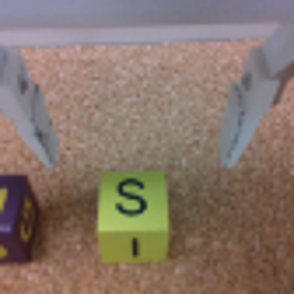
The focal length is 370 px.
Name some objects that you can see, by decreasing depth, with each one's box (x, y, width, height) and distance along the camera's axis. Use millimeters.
1. purple cube: [0, 175, 38, 87], 179 mm
2. yellow-green letter cube: [98, 172, 70, 90], 179 mm

